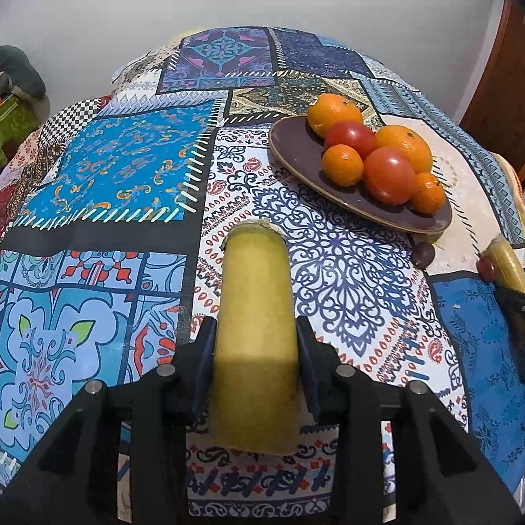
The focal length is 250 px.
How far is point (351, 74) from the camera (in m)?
0.358
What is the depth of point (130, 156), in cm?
20.3
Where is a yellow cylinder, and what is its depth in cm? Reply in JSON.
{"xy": [255, 385], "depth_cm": 8.6}
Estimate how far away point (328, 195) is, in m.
0.156
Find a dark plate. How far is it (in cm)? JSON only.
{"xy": [295, 144], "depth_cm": 21.5}
